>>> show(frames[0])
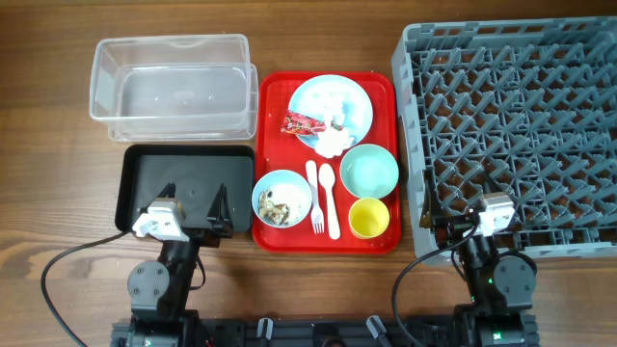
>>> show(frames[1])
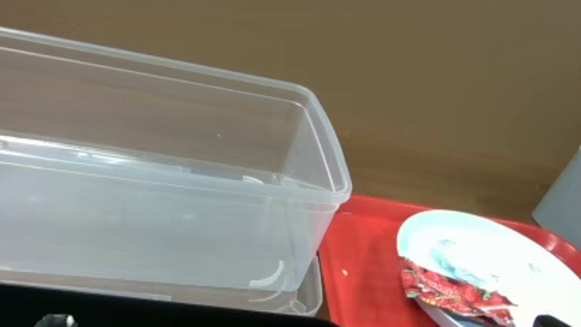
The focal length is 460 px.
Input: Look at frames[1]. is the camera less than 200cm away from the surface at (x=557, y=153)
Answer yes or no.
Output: yes
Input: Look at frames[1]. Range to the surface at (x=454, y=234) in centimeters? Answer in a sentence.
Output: Judging by eye, the surface at (x=454, y=234) is 45.1cm from the camera.
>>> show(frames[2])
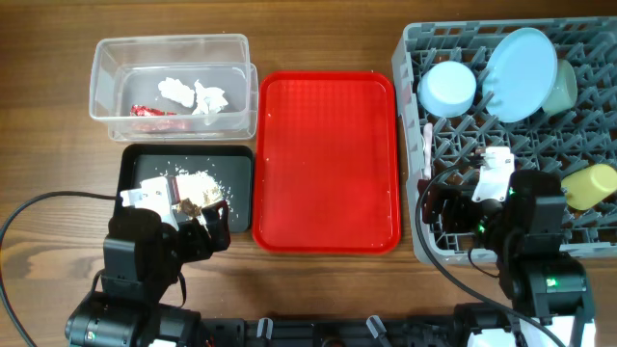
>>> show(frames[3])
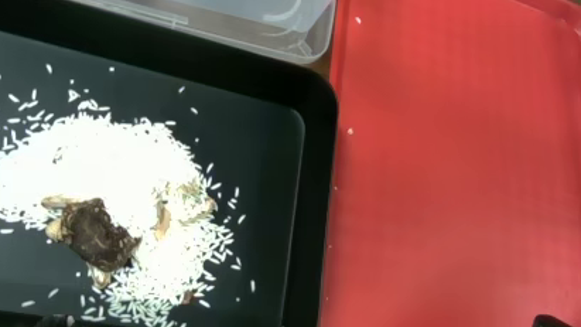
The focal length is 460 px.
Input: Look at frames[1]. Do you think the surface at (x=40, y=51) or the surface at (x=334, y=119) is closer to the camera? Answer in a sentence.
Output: Of the surface at (x=334, y=119) and the surface at (x=40, y=51), the one nearer the lens is the surface at (x=40, y=51).
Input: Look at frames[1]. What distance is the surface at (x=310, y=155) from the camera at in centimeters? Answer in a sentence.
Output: The distance from the camera to the surface at (x=310, y=155) is 37.3cm.
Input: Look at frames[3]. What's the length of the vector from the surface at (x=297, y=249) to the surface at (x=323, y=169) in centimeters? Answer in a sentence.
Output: The estimated distance from the surface at (x=323, y=169) to the surface at (x=297, y=249) is 5.5cm.
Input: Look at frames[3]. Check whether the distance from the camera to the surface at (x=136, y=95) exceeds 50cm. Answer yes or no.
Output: no
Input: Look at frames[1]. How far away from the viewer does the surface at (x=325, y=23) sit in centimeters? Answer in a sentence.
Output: The distance between the lens and the surface at (x=325, y=23) is 57.2cm.
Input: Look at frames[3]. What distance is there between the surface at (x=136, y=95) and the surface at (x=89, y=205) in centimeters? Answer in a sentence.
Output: In the real scene, the surface at (x=136, y=95) and the surface at (x=89, y=205) are separated by 8.5cm, point to point.
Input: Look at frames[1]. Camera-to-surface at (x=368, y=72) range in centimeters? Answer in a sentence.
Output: Looking through the camera, the surface at (x=368, y=72) is about 60.9cm away.
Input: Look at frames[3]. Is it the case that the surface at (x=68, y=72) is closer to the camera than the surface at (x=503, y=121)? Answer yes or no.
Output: yes
